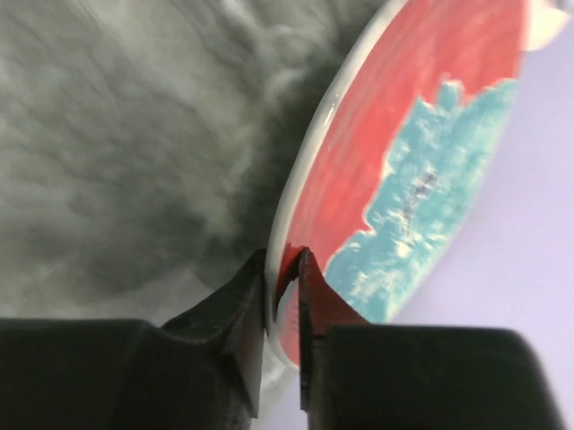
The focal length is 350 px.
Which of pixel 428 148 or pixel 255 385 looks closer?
pixel 255 385

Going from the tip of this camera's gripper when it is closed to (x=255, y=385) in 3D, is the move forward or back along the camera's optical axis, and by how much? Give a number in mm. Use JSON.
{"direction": "back", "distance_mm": 56}

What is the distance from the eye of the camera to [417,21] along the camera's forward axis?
0.14m

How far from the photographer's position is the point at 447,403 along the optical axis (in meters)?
0.03

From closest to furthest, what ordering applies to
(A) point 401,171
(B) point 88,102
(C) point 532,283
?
(B) point 88,102 < (A) point 401,171 < (C) point 532,283

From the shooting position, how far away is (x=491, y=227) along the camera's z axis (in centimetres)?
27.3

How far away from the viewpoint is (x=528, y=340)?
0.23 meters

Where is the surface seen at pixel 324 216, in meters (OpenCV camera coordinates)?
(0.013, 0.001, 0.150)

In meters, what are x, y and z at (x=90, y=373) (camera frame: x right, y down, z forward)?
(-0.018, 0.014, 0.031)

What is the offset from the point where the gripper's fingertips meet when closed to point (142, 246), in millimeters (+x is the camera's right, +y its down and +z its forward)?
(-43, -8, -38)

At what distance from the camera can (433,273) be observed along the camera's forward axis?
274mm

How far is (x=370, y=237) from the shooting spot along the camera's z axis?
19.7 centimetres

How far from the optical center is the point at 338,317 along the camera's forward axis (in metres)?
0.08

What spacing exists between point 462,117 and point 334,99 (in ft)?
0.42

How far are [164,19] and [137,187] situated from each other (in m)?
0.04

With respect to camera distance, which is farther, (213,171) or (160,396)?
(213,171)

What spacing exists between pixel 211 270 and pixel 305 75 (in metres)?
0.08

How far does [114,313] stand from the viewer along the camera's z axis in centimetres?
11.6

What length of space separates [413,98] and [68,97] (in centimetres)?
14.0

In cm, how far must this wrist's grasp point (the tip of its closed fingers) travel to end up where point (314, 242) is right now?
1.6

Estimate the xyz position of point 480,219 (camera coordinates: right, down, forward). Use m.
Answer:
(0.149, 0.005, 0.280)

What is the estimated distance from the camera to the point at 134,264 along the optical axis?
113 millimetres

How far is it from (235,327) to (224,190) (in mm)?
64

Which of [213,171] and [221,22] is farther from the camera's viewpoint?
[213,171]

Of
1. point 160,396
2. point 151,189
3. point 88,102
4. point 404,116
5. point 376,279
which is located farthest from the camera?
point 376,279

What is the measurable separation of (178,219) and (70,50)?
0.185 feet

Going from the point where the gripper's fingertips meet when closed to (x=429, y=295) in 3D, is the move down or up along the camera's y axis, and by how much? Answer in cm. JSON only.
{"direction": "down", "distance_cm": 4.4}
